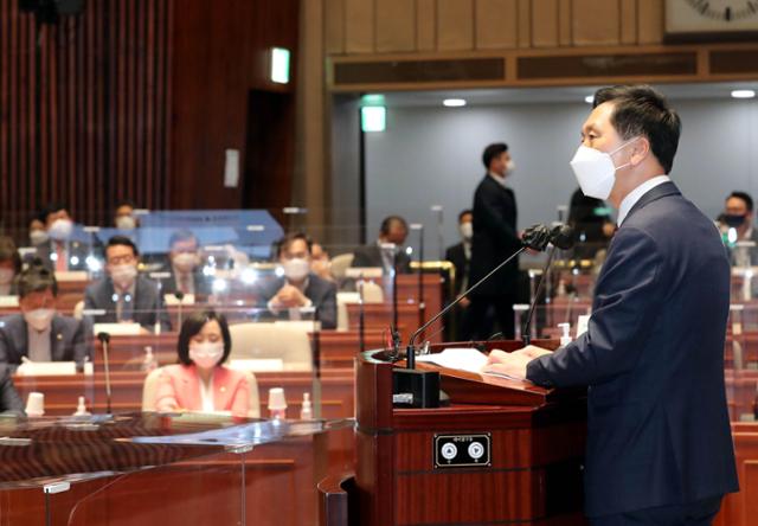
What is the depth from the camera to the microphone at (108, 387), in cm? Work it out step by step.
Edges: (104, 332), (106, 412)
True size parallel to the image plane ≈ 39.0 cm
Apparent size = √((106 - 104)² + (412 - 332)²) = 80 px
Focal length ≈ 2020 px
Distance = focal length × true size / apparent size = 2020 × 39.0 / 80 = 984.8 cm
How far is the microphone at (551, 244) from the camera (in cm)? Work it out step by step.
Edges: (530, 228), (529, 344)
True size parallel to the image plane ≈ 26.3 cm
Apparent size = √((530 - 529)² + (344 - 228)²) = 116 px
Distance = focal length × true size / apparent size = 2020 × 26.3 / 116 = 458.0 cm
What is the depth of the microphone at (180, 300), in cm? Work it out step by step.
Edges: (179, 290), (179, 328)
True size parallel to the image plane ≈ 22.9 cm
Apparent size = 328 - 290 = 38 px
Distance = focal length × true size / apparent size = 2020 × 22.9 / 38 = 1217.3 cm
